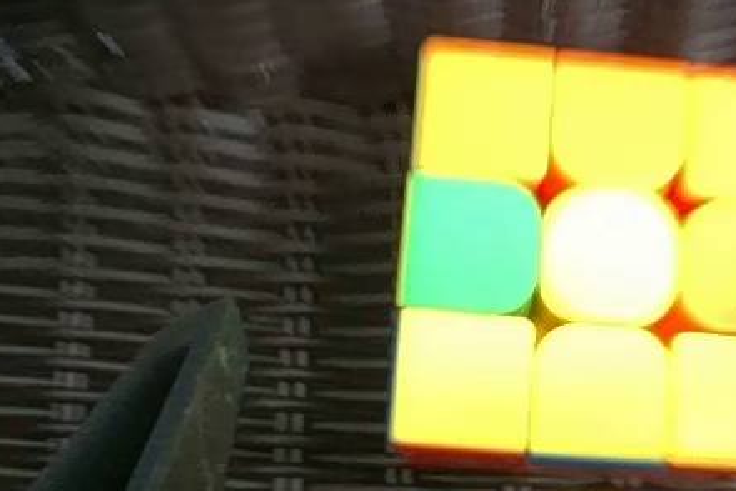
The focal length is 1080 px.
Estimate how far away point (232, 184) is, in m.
0.206
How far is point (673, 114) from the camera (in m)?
0.144
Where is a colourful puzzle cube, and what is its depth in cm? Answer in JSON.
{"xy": [609, 226], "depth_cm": 14.1}
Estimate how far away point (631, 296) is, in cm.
14.0
